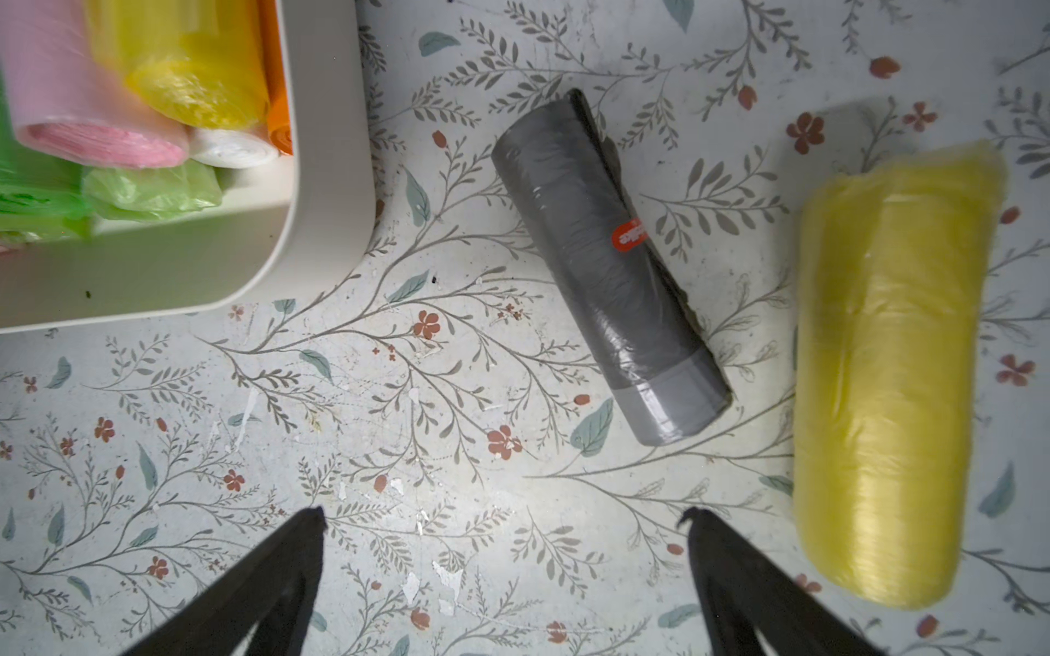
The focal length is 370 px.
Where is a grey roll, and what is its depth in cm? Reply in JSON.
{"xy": [608, 266], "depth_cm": 15.8}
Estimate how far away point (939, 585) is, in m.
0.14
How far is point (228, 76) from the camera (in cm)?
14.8
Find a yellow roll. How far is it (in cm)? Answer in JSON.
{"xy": [887, 369], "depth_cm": 14.0}
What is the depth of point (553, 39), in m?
0.19
